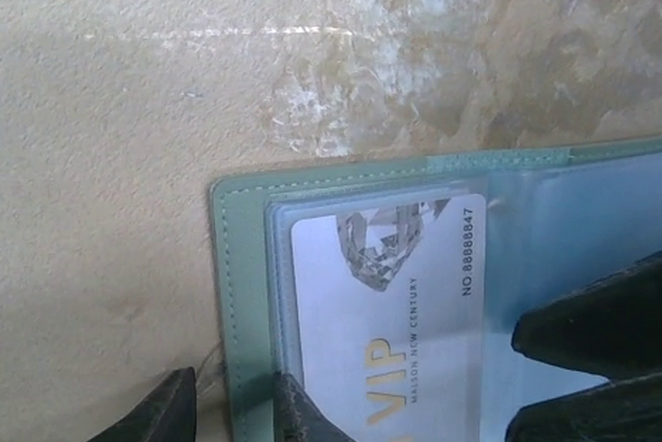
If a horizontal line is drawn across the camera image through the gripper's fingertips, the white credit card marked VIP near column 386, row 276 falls above it.
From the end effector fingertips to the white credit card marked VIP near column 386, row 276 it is 51 millimeters.
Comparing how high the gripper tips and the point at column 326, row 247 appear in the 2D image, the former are lower.
